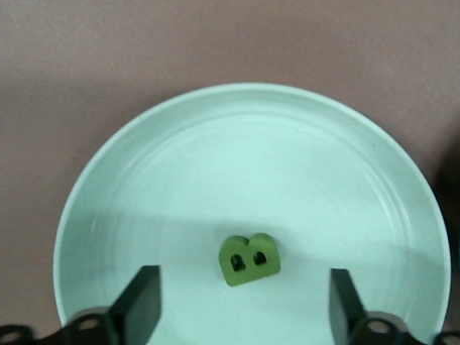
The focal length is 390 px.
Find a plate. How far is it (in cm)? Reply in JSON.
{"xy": [220, 162], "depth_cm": 20.4}
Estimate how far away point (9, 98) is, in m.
0.206
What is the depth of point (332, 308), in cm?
14.7
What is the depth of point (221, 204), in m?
0.208
